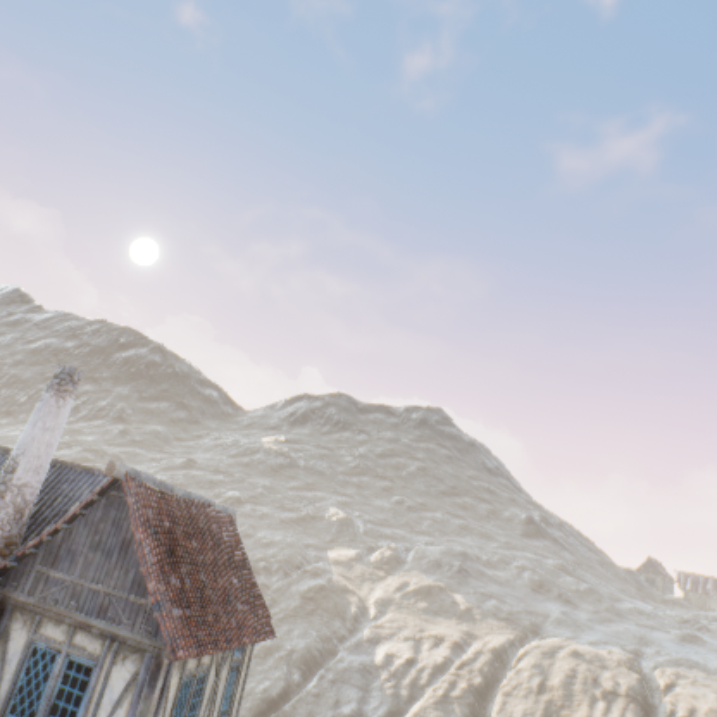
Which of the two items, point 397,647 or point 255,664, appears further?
point 397,647

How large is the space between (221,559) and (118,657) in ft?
16.0

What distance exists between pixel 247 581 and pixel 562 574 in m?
68.1

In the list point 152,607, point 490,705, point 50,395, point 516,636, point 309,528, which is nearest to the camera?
point 152,607

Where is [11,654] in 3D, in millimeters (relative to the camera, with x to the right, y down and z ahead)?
(-7248, 6022, 11571)

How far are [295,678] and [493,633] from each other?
19748 mm

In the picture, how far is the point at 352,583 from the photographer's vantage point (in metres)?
56.9

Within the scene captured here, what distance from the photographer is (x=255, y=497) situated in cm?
7507

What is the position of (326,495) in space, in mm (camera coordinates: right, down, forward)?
(-5347, 19185, 83452)

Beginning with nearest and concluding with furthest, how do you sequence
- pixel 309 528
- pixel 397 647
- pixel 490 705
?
1. pixel 490 705
2. pixel 397 647
3. pixel 309 528

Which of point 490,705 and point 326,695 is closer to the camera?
point 326,695

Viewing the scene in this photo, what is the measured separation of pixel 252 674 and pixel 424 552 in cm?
3196

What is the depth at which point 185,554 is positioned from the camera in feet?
45.0

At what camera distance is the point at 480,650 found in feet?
156

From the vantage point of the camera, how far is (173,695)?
1192cm

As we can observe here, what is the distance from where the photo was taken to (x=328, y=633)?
46.3 metres

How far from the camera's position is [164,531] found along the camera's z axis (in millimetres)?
13131

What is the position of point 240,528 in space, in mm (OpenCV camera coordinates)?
(-13478, 18174, 62618)

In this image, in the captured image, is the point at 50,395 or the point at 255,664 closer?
the point at 50,395

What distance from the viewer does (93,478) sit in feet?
50.3

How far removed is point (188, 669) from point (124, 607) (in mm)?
2156

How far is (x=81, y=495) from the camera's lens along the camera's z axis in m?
14.8

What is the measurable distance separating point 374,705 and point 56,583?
32594mm
